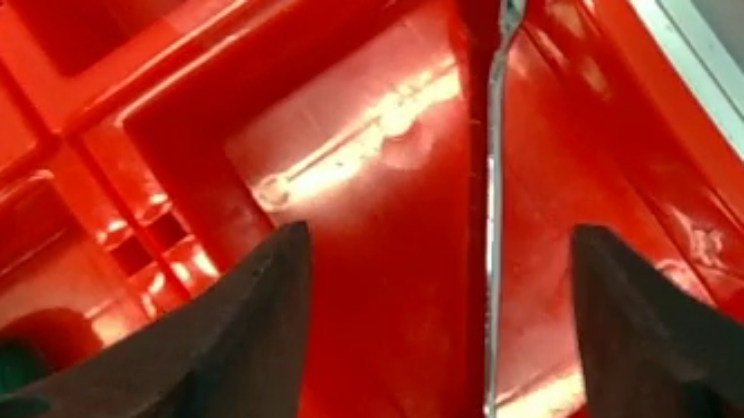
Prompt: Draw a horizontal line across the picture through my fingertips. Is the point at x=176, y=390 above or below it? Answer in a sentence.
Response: In the picture, the point at x=176, y=390 is below the fingertips.

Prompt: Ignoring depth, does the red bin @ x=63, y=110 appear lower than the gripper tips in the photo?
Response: No.

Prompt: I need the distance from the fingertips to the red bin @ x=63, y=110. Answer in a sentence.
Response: The gap between the jaw tips and the red bin @ x=63, y=110 is about 9.4 cm.

